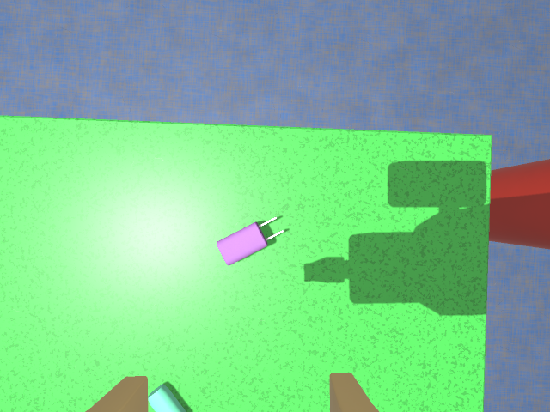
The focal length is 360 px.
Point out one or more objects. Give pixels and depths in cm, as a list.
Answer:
- charger (243, 243): 29.7 cm

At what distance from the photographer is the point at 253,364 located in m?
0.32

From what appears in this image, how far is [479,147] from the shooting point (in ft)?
1.06

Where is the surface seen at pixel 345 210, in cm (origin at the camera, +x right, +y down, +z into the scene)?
(6.3, 0.4, 32.2)

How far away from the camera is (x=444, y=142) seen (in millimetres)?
322

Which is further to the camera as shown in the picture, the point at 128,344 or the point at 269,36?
the point at 269,36

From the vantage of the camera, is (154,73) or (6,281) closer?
(6,281)

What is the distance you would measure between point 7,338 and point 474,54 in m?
1.12

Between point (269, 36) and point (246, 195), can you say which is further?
point (269, 36)

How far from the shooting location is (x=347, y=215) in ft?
1.05

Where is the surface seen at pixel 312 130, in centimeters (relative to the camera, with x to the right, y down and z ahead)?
(3.3, -6.7, 32.3)

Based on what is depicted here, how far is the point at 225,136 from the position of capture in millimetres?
323

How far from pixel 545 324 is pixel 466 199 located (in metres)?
0.88

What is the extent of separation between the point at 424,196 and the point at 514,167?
14.1 centimetres

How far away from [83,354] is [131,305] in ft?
0.20

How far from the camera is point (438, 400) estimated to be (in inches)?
12.55

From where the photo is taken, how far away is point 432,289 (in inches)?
12.61

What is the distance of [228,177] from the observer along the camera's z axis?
322 millimetres
